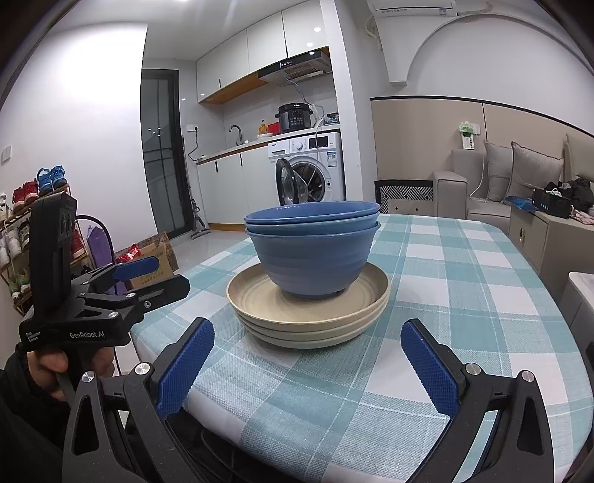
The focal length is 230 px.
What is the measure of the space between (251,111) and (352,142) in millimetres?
1604

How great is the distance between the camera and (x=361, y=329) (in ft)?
0.677

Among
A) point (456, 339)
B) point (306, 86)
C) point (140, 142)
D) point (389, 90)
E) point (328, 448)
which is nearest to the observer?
point (328, 448)

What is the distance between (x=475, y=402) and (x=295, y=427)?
0.142 metres

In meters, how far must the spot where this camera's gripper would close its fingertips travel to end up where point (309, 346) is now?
0.083

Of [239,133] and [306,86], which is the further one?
[239,133]

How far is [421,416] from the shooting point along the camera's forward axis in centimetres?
12.9

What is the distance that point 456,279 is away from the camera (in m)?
0.302

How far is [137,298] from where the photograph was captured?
0.118m

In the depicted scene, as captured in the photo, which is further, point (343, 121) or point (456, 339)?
point (343, 121)

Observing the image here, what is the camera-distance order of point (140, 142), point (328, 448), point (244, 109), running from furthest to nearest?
point (244, 109), point (140, 142), point (328, 448)

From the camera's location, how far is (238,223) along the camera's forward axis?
7.818ft

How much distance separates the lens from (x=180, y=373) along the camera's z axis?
0.228ft

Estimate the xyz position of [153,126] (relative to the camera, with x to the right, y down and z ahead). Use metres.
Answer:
(-1.701, -1.439, 1.771)

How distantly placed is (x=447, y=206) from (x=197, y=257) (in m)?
1.920

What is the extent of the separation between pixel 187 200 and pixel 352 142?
1.959 metres

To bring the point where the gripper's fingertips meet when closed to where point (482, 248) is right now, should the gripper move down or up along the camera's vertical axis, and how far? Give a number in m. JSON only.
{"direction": "up", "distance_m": 0.055}

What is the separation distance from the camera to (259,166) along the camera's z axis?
6.339ft

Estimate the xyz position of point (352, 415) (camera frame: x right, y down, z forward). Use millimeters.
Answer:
(35, 124, 145)

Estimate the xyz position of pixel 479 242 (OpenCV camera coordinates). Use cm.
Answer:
(39.6, -3.5, 41.8)

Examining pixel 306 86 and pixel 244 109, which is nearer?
pixel 306 86

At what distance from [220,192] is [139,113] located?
1319 mm

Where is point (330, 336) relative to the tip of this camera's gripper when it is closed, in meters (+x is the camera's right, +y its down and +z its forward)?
(0.019, 0.034, 0.065)

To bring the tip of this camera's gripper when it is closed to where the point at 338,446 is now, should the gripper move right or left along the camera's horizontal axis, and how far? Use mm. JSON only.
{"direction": "right", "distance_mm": 21}

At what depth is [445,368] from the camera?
0.065 m

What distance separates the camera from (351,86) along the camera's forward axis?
4.043 ft

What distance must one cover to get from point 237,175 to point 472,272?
2.227m
